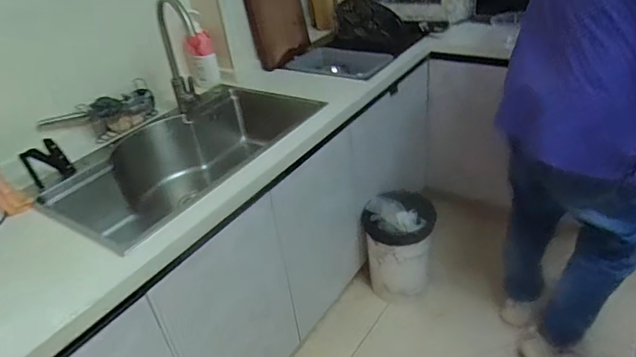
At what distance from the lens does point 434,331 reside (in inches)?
64.14

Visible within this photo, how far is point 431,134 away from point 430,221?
572 millimetres

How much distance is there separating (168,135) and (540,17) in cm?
109.6

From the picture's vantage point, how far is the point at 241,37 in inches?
65.00

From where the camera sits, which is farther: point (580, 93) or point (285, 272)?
point (285, 272)

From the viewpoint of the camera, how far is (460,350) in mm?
1573

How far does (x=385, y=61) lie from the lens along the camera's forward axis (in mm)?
1700

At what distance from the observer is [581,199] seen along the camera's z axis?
1.224 meters

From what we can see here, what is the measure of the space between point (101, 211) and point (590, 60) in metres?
1.274

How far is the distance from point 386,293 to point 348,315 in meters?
0.163

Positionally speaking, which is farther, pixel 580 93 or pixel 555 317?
pixel 555 317

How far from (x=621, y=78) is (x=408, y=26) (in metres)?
0.858

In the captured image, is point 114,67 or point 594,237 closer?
point 594,237

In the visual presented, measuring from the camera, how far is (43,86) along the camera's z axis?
53.13 inches

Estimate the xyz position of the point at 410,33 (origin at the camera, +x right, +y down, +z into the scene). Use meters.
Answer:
(0.344, -0.543, 1.742)

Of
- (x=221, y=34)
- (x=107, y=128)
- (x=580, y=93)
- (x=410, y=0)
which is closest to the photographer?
(x=580, y=93)

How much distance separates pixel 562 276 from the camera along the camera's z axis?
1.397 m

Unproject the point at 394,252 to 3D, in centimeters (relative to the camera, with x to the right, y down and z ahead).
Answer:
(27.0, 26.0, 163.7)

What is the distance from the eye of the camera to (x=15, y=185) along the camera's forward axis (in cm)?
116.4

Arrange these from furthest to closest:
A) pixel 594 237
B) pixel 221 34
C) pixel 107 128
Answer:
pixel 221 34
pixel 107 128
pixel 594 237

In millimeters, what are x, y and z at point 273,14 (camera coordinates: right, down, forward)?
(-163, -605, 1713)

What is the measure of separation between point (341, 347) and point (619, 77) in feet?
3.727

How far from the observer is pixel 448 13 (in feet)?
6.337
